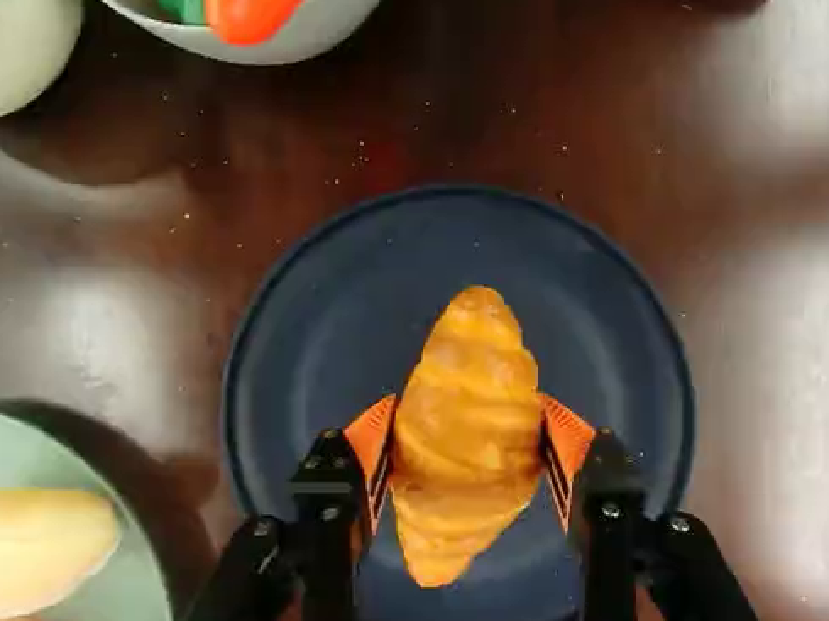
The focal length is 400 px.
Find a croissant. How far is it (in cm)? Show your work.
Pixel: (467, 423)
Opposite edges: (395, 434), (539, 439)
Span in pixels = sqrt((539 - 395)^2 + (439 - 434)^2) = 144 px
Physical span: about 5.8 cm
Depth = focal length * physical span / span in pixels = 400 * 5.8 / 144 = 16.1 cm
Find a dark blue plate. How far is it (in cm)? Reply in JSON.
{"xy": [332, 335], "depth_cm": 22.8}
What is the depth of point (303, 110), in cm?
22.2
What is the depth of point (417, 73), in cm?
21.8
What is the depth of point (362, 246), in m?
0.216
